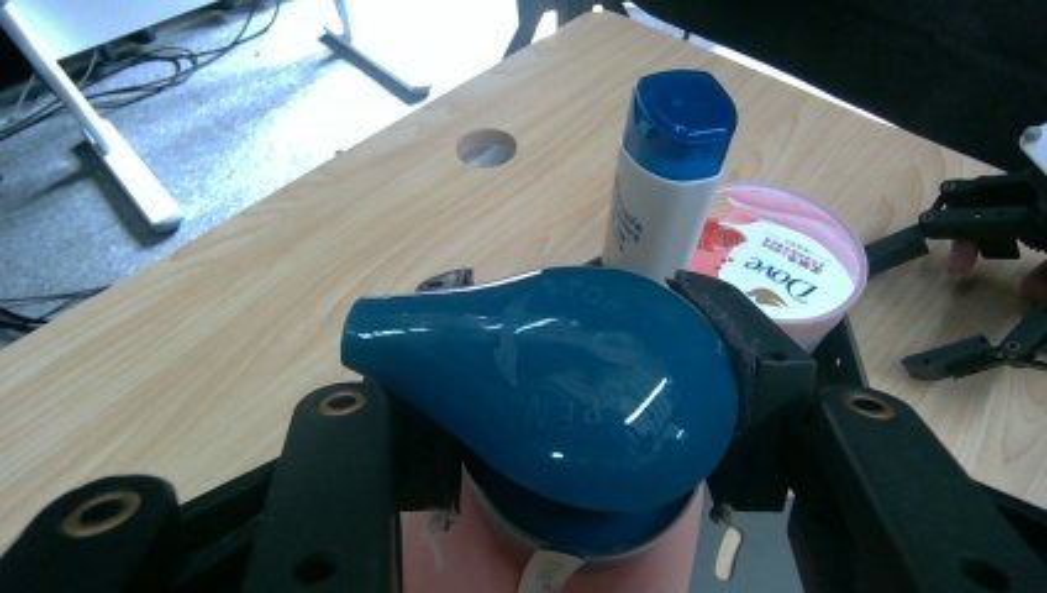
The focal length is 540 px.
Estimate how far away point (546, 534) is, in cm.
8.2
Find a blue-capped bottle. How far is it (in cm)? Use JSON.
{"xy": [682, 122], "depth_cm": 18.4}
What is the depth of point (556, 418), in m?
0.071
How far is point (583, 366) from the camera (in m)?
0.073
